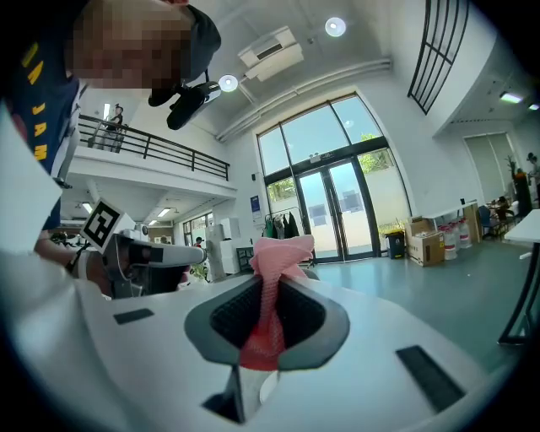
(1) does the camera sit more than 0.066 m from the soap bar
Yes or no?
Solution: The camera can't see the soap bar from here.
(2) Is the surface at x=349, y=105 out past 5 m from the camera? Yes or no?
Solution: no
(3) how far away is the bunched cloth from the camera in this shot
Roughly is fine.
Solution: Roughly 0.1 m.
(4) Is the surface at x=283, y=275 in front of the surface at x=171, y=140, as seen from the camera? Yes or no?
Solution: yes
